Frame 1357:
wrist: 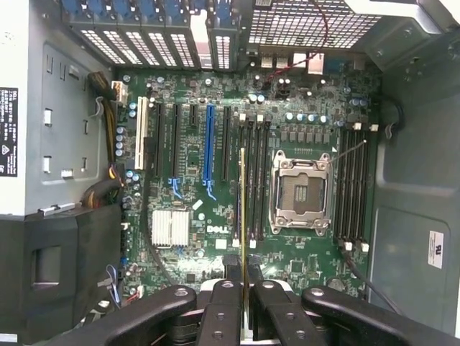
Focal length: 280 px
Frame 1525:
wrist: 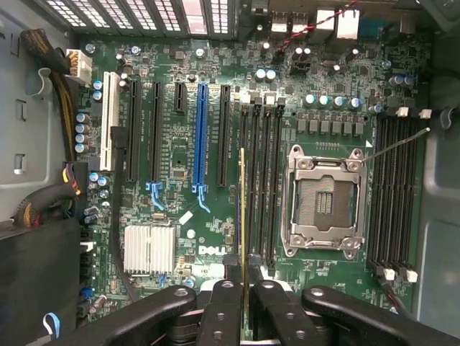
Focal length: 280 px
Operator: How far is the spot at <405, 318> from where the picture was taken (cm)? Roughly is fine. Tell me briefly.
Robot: The spot at <405, 318> sits about 8 centimeters away.
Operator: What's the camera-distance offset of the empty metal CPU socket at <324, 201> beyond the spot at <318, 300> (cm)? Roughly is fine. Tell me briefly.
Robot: Looks like 16 centimeters.
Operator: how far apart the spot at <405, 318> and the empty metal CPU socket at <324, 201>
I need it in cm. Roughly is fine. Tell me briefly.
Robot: roughly 18 centimeters
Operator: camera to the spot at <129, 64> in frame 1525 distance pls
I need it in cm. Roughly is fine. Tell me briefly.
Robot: Depth: 26 centimeters.
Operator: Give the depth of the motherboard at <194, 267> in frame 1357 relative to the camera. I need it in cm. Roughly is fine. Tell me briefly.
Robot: 35 centimeters from the camera.
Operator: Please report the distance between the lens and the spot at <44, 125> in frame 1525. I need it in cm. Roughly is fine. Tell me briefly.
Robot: 23 centimeters from the camera.
